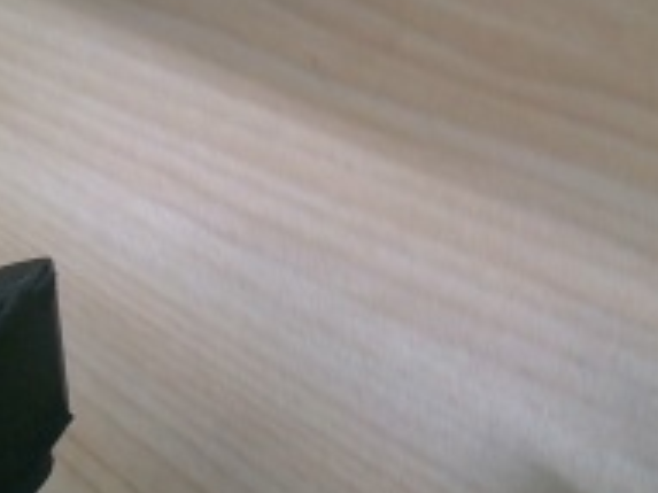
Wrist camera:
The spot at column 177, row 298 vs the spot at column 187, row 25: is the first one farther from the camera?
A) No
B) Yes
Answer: A
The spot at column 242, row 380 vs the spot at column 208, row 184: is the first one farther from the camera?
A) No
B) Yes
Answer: A
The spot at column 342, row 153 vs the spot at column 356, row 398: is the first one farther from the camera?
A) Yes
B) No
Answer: A
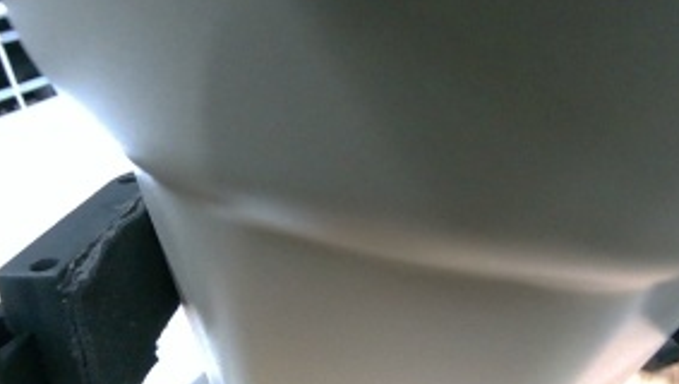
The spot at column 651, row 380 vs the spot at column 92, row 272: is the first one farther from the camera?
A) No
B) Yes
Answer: B
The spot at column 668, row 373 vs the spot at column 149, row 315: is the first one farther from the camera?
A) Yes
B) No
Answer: A
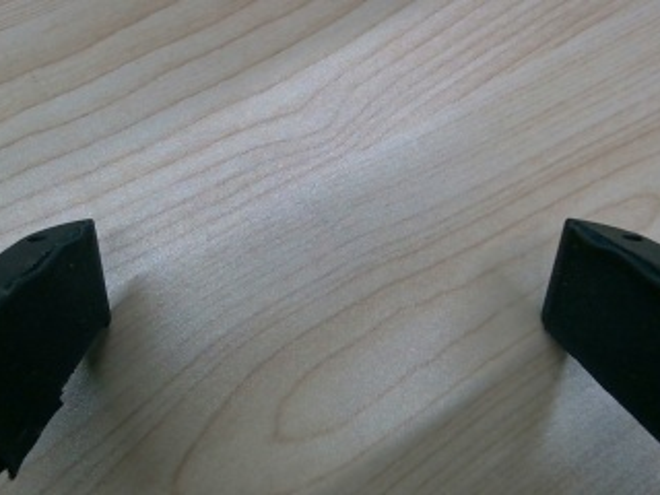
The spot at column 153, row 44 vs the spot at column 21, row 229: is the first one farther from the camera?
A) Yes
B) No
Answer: A
